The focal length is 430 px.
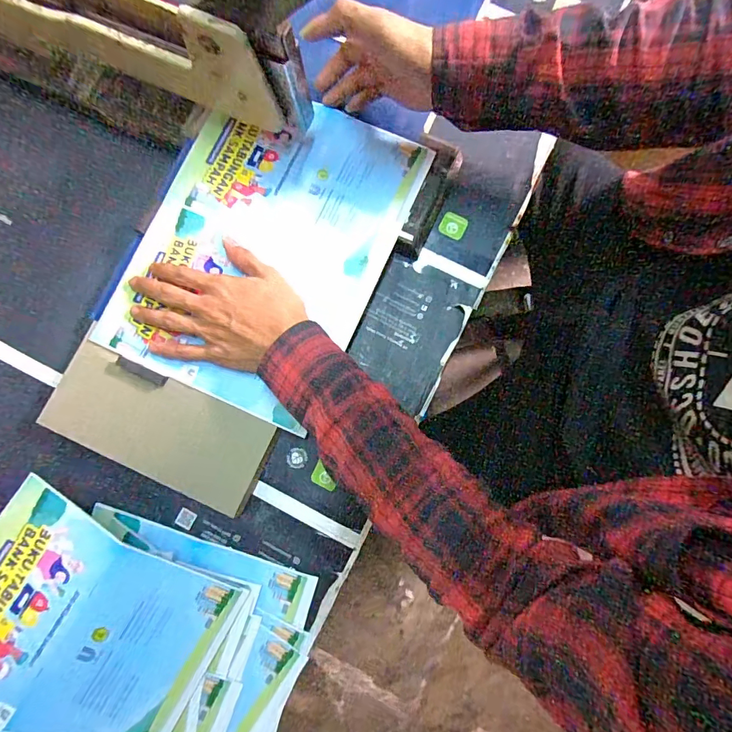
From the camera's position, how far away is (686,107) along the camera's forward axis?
0.30m

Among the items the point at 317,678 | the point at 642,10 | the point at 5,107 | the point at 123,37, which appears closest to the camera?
the point at 642,10

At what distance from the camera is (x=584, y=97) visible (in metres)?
0.32

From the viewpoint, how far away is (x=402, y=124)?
423 mm

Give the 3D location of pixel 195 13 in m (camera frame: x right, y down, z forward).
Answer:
(-0.117, -0.242, 0.294)

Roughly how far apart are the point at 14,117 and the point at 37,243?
0.13 meters

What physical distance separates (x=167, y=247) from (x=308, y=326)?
17.5 centimetres

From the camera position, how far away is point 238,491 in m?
0.40

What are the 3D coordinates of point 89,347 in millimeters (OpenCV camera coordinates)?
(-261, -18, 404)

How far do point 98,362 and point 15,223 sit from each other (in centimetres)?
20.2

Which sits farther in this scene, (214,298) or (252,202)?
(252,202)

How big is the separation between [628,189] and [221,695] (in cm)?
61.3

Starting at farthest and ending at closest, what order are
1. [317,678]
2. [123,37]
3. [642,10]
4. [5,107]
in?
1. [317,678]
2. [5,107]
3. [123,37]
4. [642,10]

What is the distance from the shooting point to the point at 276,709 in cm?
39.2

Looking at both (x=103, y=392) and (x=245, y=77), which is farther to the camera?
(x=103, y=392)

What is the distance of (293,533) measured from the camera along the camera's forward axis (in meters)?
0.41

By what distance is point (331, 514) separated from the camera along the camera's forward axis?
0.41 metres

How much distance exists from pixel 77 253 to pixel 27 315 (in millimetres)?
82

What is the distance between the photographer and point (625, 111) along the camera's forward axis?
12.50 inches

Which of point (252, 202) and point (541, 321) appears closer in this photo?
point (252, 202)

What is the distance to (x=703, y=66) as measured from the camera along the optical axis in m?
0.28

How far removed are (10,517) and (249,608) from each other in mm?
217

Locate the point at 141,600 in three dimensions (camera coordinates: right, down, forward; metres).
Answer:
(-0.185, 0.194, 0.353)
